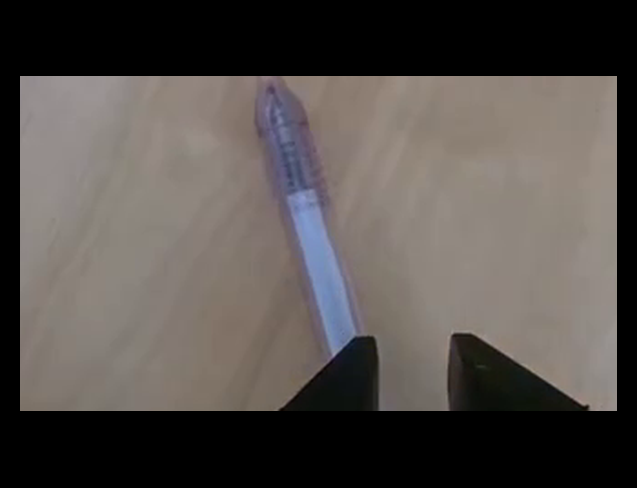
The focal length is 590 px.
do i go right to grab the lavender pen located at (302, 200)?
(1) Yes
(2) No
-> (2)
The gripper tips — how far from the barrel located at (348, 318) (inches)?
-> 0.5 in
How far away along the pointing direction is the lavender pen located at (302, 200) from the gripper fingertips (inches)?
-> 0.6 in
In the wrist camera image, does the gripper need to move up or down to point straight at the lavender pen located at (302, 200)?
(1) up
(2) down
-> (1)
